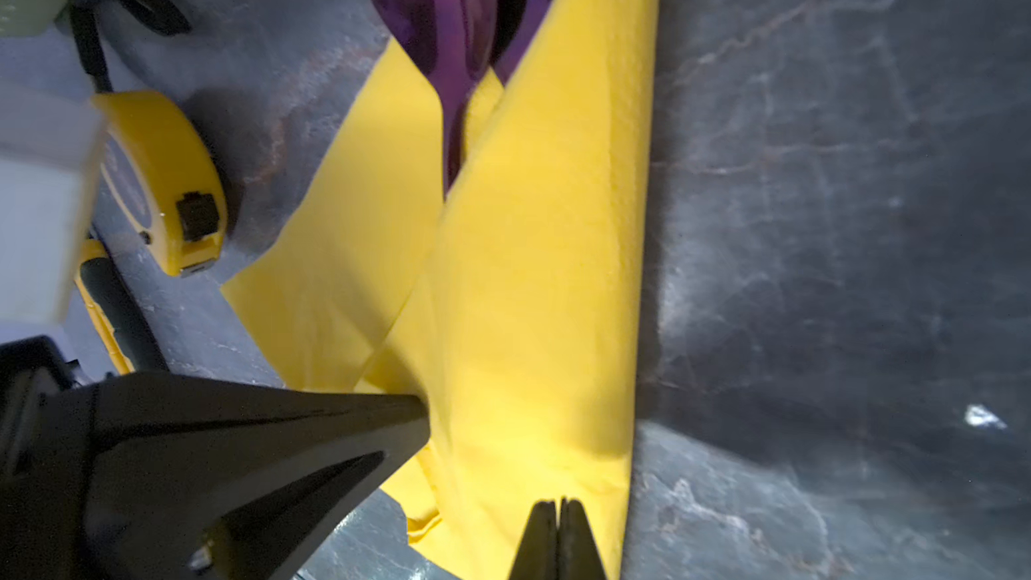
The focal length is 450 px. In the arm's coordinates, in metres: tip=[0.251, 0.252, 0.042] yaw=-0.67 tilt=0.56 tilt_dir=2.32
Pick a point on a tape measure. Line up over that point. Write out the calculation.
Tape measure: at (159, 170)
Spot straight below the gripper: (595, 455)
Error right in the image ≈ -0.161 m
Error up in the image ≈ 0.054 m
Image right, in the arm's axes = (cos(yaw), sin(yaw)) = (cos(-0.67), sin(-0.67)) = (0.784, -0.621)
Image up, in the arm's axes = (-sin(yaw), cos(yaw)) = (0.621, 0.784)
Move = error right × image right + error up × image up = -0.161 × (0.784, -0.621) + 0.054 × (0.621, 0.784) = (-0.093, 0.142) m
Target = tip + move = (0.251, 0.252) + (-0.093, 0.142) = (0.158, 0.394) m
Length of the move = √((-0.093)² + 0.142²) = 0.170 m
Lined up already (within 0.02 m)? 0.170 ≥ 0.02, so no
